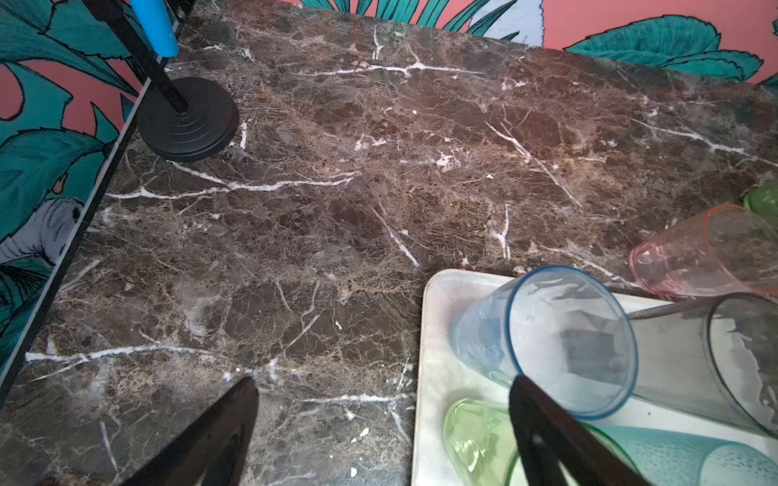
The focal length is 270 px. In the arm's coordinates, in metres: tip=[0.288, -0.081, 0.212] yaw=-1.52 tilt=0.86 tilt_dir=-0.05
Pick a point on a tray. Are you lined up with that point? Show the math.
Tray: at (449, 382)
Going straight down, the gripper lands at: (359, 365)
Error right in the picture ≈ 0.091 m
Error up in the picture ≈ -0.015 m
Picture right, in the arm's axes = (cos(yaw), sin(yaw)) = (cos(-1.52), sin(-1.52)) = (0.051, -0.999)
Picture up, in the arm's axes = (-sin(yaw), cos(yaw)) = (0.999, 0.051)
Move = error right * picture right + error up * picture up = 0.091 * (0.051, -0.999) + (-0.015) * (0.999, 0.051) = (-0.010, -0.092) m
Goal = tip + move = (0.288, -0.081) + (-0.010, -0.092) = (0.278, -0.173) m
Length of the move = sqrt((-0.010)^2 + (-0.092)^2) = 0.093 m
Lined up (within 0.02 m)? 0.093 >= 0.02, so no
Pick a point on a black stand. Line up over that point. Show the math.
Black stand: at (187, 110)
Going straight down, the gripper lands at: (359, 365)
Error right in the picture ≈ -0.217 m
Error up in the picture ≈ 0.267 m
Picture right, in the arm's axes = (cos(yaw), sin(yaw)) = (cos(-1.52), sin(-1.52)) = (0.051, -0.999)
Picture up, in the arm's axes = (-sin(yaw), cos(yaw)) = (0.999, 0.051)
Move = error right * picture right + error up * picture up = -0.217 * (0.051, -0.999) + 0.267 * (0.999, 0.051) = (0.256, 0.230) m
Goal = tip + move = (0.288, -0.081) + (0.256, 0.230) = (0.544, 0.149) m
Length of the move = sqrt(0.256^2 + 0.230^2) = 0.344 m
Lined up before the move (within 0.02 m)? 0.344 >= 0.02, so no
